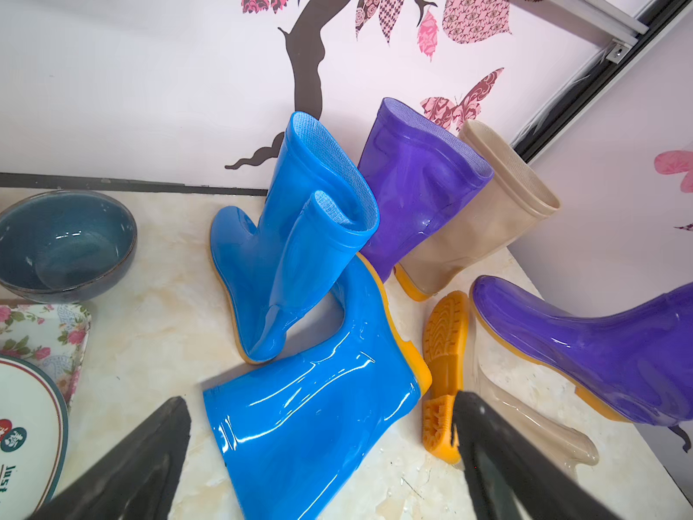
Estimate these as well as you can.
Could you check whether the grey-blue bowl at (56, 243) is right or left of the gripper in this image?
left

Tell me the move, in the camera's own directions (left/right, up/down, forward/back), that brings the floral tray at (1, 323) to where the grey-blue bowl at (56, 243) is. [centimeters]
right by 1.7 centimetres; up by 8.4 centimetres; forward by 4.7 centimetres

